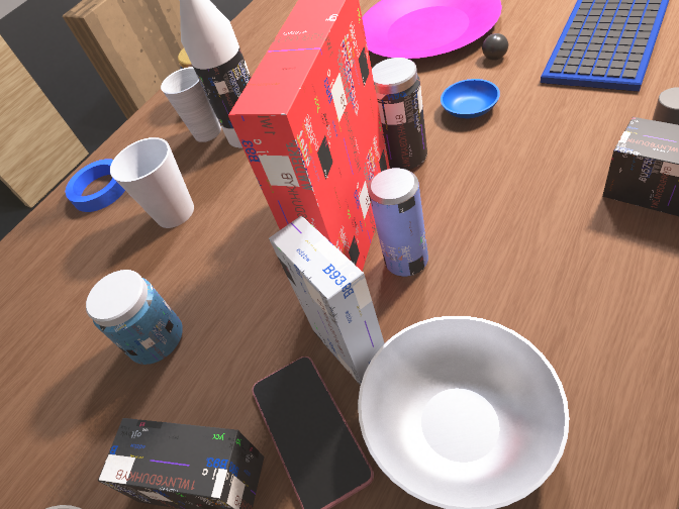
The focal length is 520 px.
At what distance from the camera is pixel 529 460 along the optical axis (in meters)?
0.464

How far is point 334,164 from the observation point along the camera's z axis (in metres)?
0.529

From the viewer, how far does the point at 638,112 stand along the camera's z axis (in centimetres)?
72.5

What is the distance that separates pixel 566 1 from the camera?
924 mm

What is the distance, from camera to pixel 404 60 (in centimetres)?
66.4

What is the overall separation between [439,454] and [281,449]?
0.155 metres

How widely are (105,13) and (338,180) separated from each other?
6.834ft

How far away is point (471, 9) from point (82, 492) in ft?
3.148

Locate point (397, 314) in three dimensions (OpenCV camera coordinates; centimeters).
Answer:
(6.6, 6.9, 60.6)

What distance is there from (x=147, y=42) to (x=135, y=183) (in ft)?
6.437

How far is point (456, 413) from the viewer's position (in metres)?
0.519

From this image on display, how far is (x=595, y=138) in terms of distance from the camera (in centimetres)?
71.1

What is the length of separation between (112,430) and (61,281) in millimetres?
283

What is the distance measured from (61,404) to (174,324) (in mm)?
171

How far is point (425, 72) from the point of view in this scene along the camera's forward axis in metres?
0.886

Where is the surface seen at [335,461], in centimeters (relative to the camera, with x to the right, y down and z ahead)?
(-0.4, 20.0, 50.9)

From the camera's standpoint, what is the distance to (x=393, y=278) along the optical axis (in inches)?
25.16

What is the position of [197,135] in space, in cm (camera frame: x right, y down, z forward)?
(-24.5, -20.5, 89.0)
